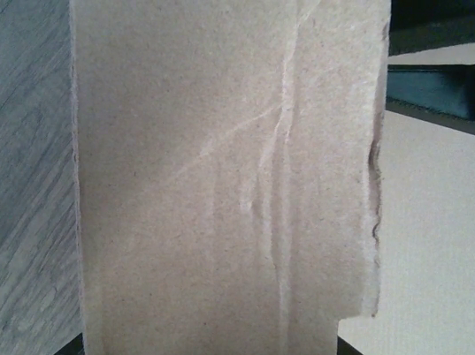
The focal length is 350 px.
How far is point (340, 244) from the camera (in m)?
0.067
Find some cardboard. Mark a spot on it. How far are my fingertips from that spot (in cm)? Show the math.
Where the fingertips would meet: at (205, 341), depth ≈ 9.5 cm
Cardboard: at (228, 125), depth ≈ 6.7 cm
Forward = object depth - fingertip depth = 6.7 - 9.5 = -2.8 cm
Right of the fingertips ≈ 0.4 cm
Down from the fingertips ≈ -5.2 cm
Distance = √(forward² + right² + down²) = √((-2.8)² + 0.4² + (-5.2)²) = 5.9 cm
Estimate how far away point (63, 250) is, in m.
0.262
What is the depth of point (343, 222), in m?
0.067
